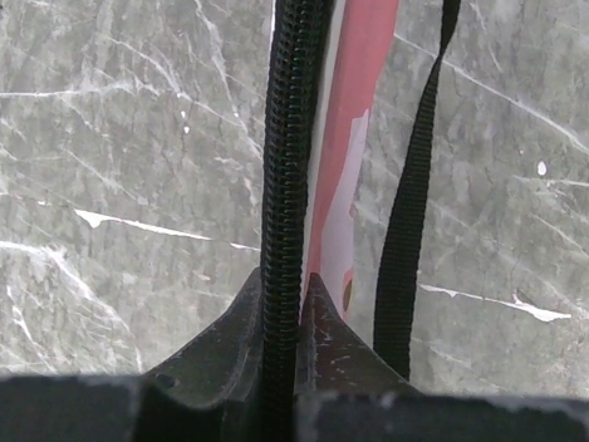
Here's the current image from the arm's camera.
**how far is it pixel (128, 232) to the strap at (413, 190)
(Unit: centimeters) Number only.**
19.4

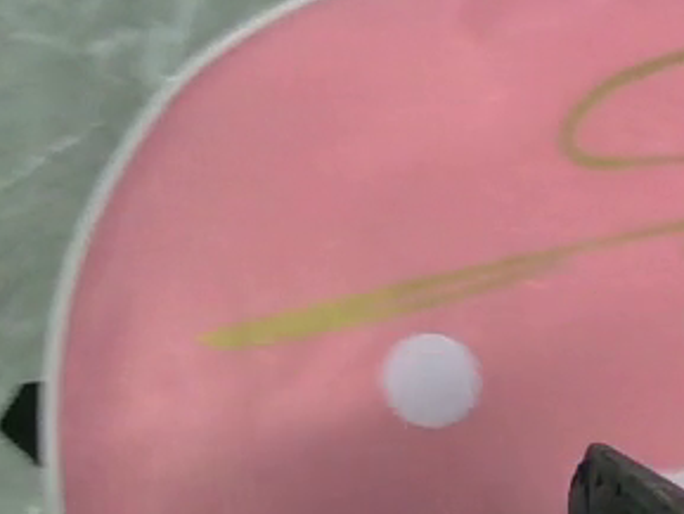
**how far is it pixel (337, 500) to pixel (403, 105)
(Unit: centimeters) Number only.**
9.3

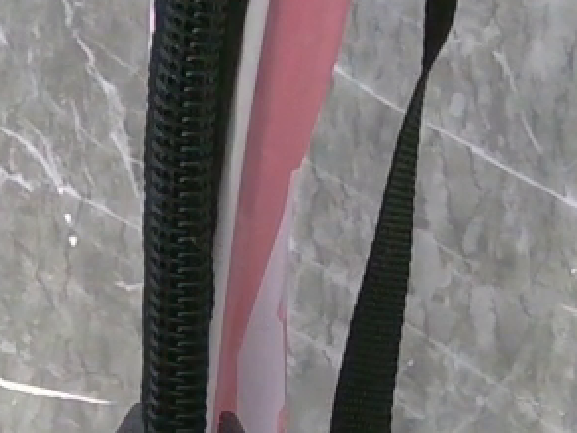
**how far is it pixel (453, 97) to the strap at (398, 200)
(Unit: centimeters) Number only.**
4.9

